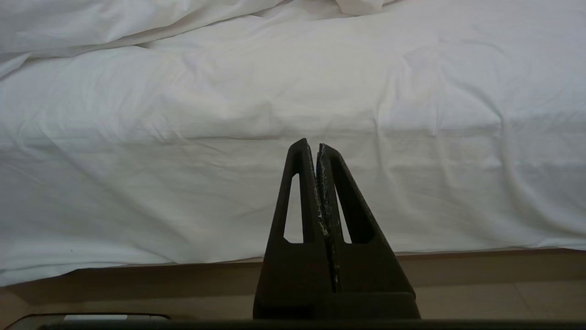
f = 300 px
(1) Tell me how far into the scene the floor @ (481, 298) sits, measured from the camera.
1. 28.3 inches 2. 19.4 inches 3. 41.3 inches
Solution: 1.
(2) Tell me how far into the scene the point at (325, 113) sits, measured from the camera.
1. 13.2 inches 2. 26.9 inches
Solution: 1.
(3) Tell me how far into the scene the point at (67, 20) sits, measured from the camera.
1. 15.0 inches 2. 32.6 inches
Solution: 1.
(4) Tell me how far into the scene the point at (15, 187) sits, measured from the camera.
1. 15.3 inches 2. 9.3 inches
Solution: 1.
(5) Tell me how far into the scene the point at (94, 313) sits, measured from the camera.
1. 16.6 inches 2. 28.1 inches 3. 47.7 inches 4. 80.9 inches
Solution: 2.
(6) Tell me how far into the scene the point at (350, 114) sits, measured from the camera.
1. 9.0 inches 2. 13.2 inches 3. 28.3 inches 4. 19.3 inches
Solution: 2.
